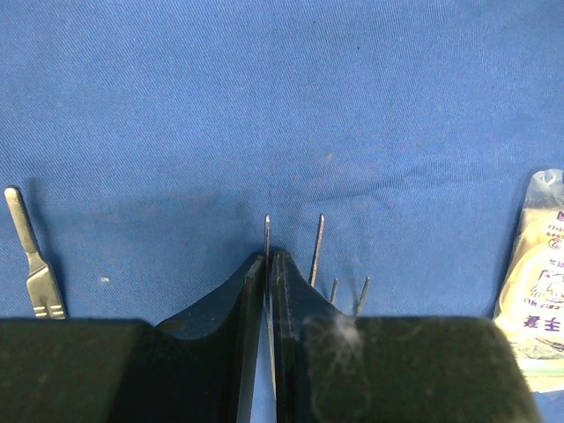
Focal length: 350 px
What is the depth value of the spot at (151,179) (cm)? 12
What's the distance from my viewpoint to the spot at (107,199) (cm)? 12
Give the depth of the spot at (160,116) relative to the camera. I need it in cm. 11
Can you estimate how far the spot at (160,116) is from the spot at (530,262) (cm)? 17
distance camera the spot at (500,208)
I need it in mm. 165
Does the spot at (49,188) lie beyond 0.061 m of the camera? Yes.
